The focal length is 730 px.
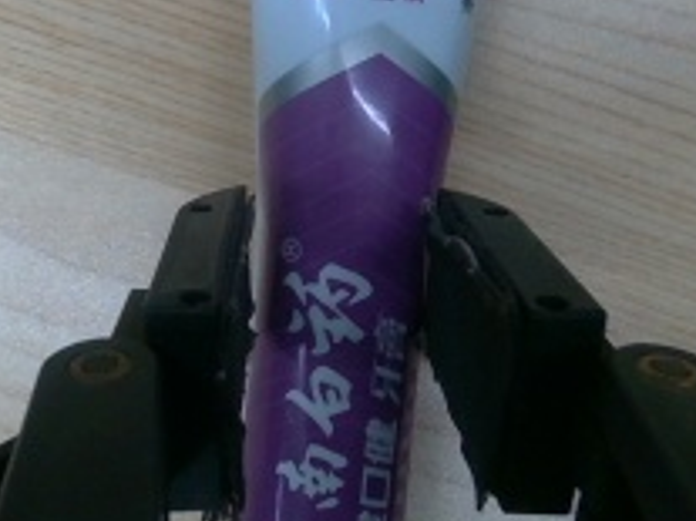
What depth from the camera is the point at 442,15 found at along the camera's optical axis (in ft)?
0.349

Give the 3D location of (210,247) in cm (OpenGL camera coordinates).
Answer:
(-1.6, 0.2, -8.5)

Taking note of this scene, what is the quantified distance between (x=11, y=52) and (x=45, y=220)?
3.0 centimetres

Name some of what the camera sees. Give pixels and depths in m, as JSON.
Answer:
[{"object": "purple-and-white toothpaste tube", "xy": [348, 233], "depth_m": 0.087}]

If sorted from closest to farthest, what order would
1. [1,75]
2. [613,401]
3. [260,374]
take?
[613,401], [260,374], [1,75]

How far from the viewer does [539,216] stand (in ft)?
0.445

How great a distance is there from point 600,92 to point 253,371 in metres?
0.080

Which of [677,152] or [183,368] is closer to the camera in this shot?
[183,368]

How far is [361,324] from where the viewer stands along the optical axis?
0.300ft

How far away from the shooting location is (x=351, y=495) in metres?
0.111

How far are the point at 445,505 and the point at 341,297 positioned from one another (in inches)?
2.88

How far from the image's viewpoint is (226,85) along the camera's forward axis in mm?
125

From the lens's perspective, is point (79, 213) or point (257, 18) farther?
point (79, 213)

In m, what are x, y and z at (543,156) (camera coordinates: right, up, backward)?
(0.034, 0.019, -0.133)

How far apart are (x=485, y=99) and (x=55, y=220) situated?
0.080 meters

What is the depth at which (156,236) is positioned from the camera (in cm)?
13.0

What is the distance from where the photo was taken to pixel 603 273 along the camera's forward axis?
139 millimetres

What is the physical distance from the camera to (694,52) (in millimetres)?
131
